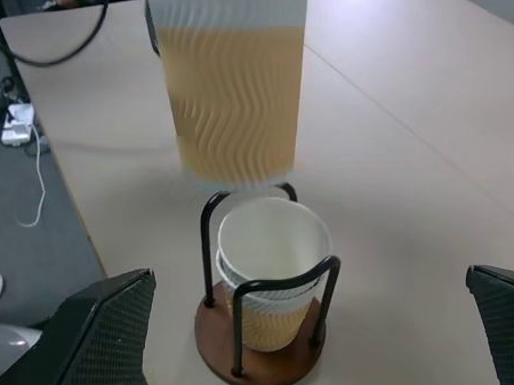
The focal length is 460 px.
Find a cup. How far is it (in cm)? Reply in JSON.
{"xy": [226, 22], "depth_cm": 18.4}
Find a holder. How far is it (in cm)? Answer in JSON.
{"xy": [270, 370], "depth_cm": 33.5}
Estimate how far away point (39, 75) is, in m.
0.566
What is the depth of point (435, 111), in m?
0.585
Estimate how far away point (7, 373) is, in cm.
6.5
